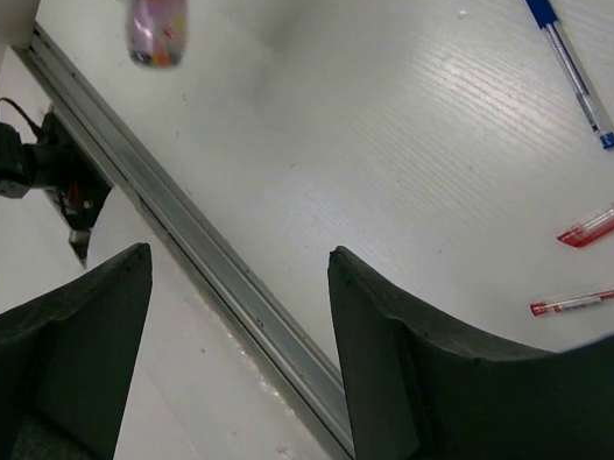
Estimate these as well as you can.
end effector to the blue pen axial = 7.6 in
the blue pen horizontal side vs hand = right
